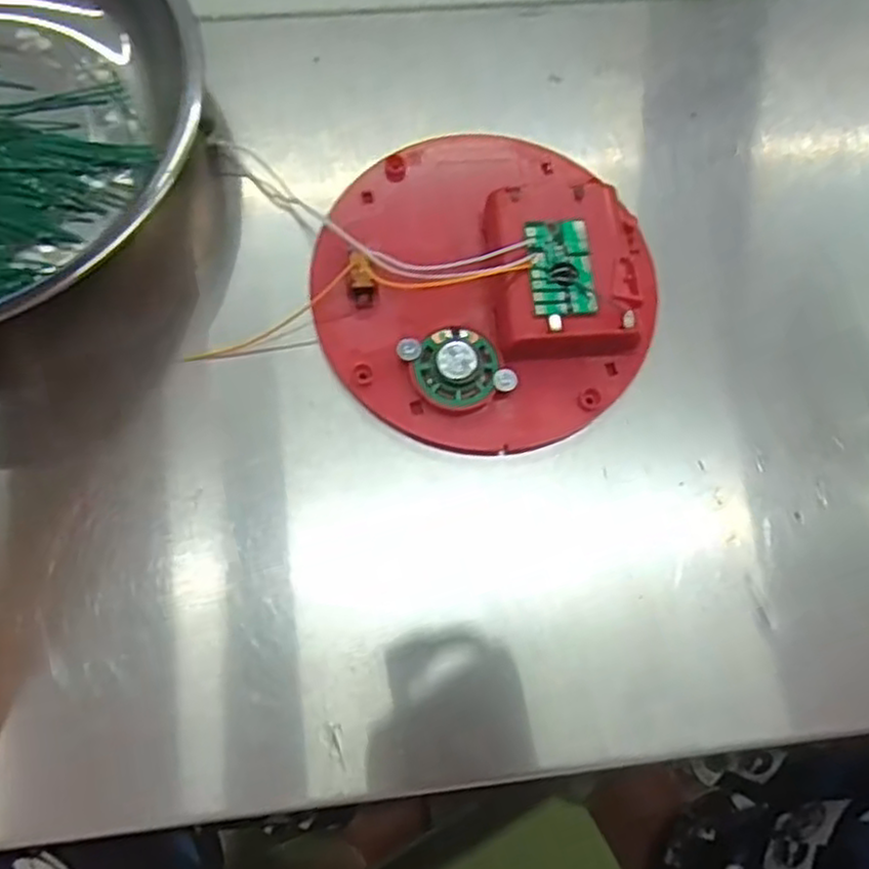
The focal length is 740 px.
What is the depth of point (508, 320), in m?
0.250
